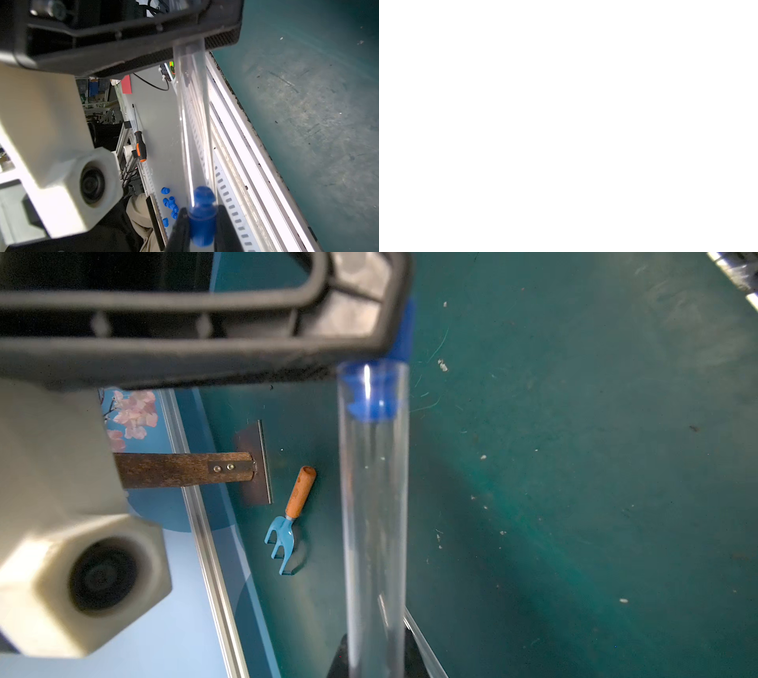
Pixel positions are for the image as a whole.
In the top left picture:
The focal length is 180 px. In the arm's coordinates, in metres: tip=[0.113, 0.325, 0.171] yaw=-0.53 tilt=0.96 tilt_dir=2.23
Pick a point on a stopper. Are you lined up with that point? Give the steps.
Stopper: at (203, 225)
Going straight down, the gripper lands at: (323, 152)
Error right in the picture: about 0.012 m, ignoring height (the point only appears left of the landing spot because of the viewpoint)
Error up in the picture: about 0.008 m, ignoring height (the point only appears below the landing spot because of the viewpoint)
Picture right, in the arm's axes = (cos(yaw), sin(yaw)) = (cos(-0.53), sin(-0.53)) = (0.863, -0.506)
Picture up, in the arm's axes = (-sin(yaw), cos(yaw)) = (0.506, 0.863)
Move = error right * picture right + error up * picture up = 0.012 * (0.863, -0.506) + 0.008 * (0.506, 0.863) = (0.014, 0.001) m
Target = tip + move = (0.113, 0.325) + (0.014, 0.001) = (0.127, 0.326) m
Distance to move = sqrt(0.014^2 + 0.001^2) = 0.014 m
Lined up (within 0.02 m)? 0.014 < 0.02, so yes
